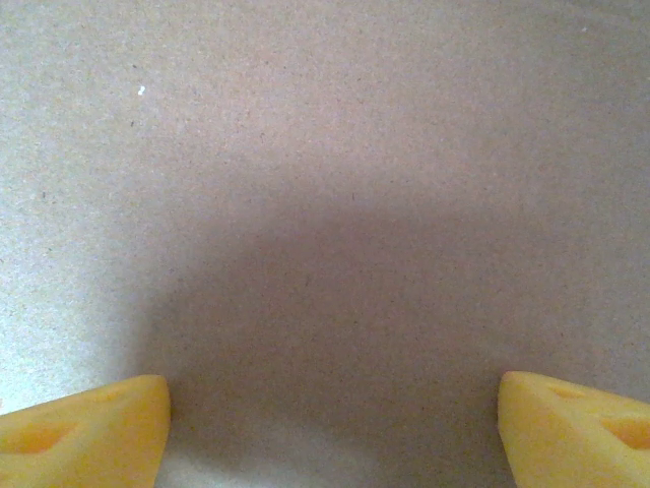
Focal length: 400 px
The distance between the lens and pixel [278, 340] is 9.7 centimetres.
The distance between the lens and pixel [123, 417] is 7.5 centimetres.
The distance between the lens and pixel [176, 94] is 10.1 centimetres.
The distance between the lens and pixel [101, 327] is 9.9 centimetres.
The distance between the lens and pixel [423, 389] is 9.5 centimetres.
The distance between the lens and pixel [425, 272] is 9.6 centimetres.
